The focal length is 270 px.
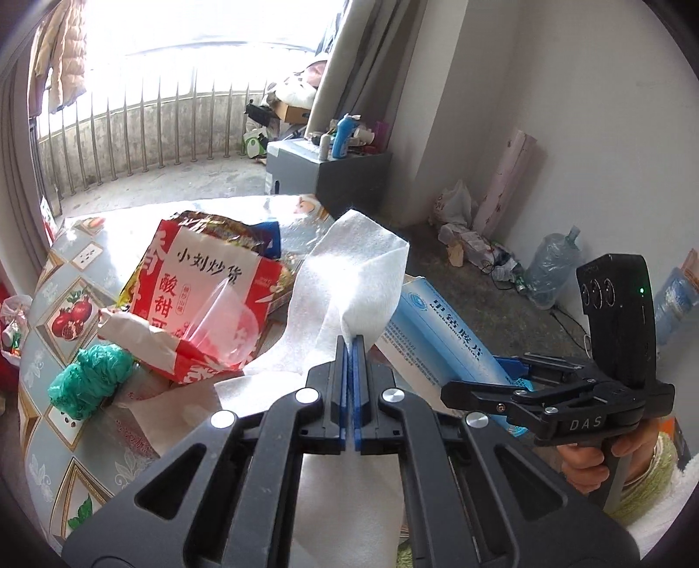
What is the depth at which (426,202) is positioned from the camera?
155.1 centimetres

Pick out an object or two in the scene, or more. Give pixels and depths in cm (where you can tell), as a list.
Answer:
- green plastic wad [88, 375]
- clear plastic cup [227, 327]
- grey cabinet [324, 174]: 103.1 cm
- red-and-white snack bag [196, 298]: 25.8 cm
- white paper napkin [349, 280]: 13.8 cm

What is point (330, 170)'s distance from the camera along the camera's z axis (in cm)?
104.2

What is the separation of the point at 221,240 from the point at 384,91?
1474mm

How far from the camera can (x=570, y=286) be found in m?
1.262

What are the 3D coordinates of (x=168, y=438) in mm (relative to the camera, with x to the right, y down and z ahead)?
(-161, 141, 162)

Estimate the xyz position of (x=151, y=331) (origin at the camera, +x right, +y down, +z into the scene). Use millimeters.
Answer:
(-154, 41, 160)

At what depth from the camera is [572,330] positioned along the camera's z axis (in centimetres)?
117.5

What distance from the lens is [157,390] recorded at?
0.203 m

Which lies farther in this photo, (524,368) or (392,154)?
(392,154)

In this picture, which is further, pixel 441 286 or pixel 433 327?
pixel 441 286

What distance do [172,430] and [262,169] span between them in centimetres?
201.4

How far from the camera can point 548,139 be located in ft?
3.674

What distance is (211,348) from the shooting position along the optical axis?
0.658 feet

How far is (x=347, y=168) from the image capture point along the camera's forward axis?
1125mm

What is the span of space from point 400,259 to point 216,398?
0.207 meters

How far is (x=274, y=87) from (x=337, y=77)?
1.683 ft

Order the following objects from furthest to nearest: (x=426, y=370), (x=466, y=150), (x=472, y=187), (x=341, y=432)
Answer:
(x=472, y=187) → (x=466, y=150) → (x=426, y=370) → (x=341, y=432)
